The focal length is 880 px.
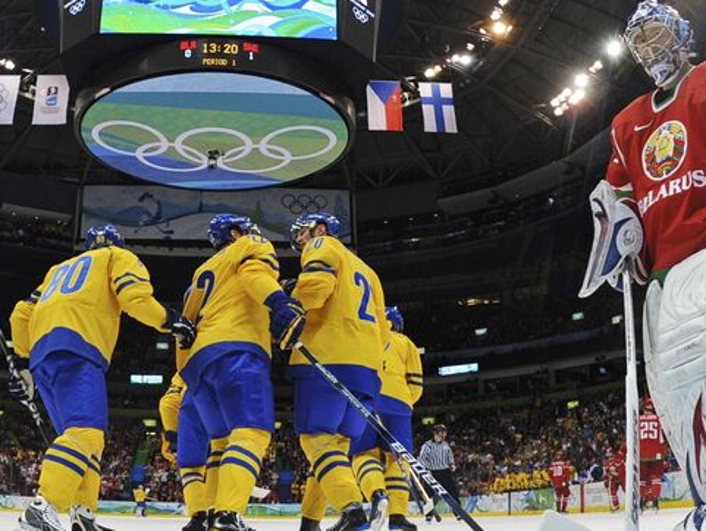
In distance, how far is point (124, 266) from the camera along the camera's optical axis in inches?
181

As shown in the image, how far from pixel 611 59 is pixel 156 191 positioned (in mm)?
12084

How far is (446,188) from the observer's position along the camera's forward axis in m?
30.0

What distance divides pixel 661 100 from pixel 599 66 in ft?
63.5

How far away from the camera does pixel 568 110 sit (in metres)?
23.6

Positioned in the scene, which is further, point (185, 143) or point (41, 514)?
point (185, 143)

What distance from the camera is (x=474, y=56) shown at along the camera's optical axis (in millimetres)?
22437

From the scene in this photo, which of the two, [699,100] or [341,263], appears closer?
[699,100]

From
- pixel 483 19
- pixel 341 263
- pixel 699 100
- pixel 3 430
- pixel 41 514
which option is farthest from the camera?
pixel 3 430

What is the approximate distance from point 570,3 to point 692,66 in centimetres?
1870

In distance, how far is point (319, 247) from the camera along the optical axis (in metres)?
4.47

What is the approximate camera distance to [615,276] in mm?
2889

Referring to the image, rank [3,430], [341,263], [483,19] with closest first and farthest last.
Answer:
[341,263] < [483,19] < [3,430]

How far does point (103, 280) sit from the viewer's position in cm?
459

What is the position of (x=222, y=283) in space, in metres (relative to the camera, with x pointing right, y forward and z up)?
(-0.64, 4.37, -0.09)

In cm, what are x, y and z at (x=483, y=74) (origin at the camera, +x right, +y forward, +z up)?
(349, 2342, 512)

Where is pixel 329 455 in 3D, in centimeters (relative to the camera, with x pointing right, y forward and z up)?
(-11, 419, -90)

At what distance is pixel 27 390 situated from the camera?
5329mm

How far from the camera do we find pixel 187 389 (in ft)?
15.1

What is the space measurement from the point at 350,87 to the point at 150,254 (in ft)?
62.5

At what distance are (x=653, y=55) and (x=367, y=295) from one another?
2283 mm

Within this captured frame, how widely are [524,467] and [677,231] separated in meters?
15.0

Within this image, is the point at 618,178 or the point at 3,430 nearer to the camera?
the point at 618,178
